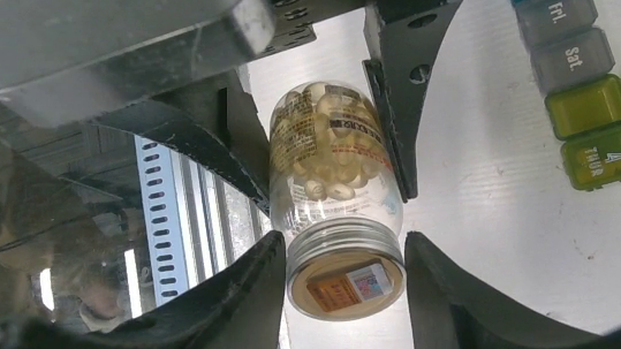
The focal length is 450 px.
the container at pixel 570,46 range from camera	25.0 cm
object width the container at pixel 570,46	2.8 cm
